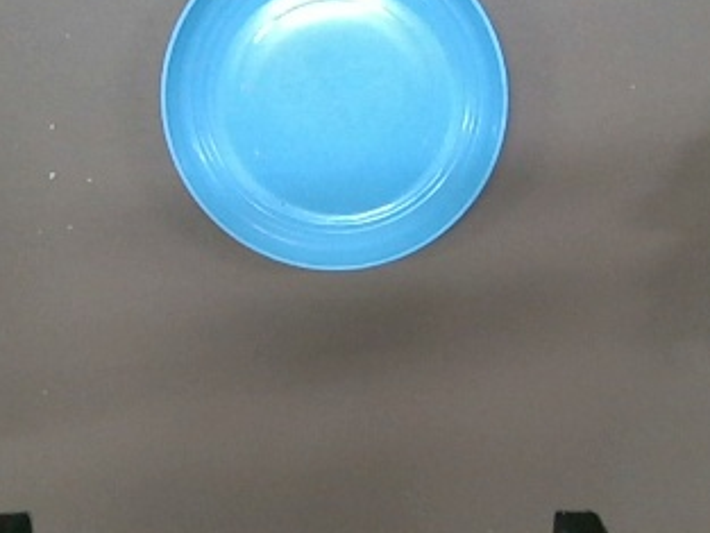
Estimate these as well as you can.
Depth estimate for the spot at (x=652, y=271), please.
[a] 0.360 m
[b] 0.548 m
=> b
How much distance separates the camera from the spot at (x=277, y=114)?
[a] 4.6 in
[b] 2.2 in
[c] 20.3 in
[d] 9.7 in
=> c
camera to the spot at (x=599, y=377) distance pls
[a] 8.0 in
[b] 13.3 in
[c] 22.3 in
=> c
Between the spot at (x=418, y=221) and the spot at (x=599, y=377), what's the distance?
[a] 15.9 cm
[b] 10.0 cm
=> a
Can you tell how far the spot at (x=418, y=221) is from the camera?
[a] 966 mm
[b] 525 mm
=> b
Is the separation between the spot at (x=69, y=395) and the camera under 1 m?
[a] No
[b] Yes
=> b
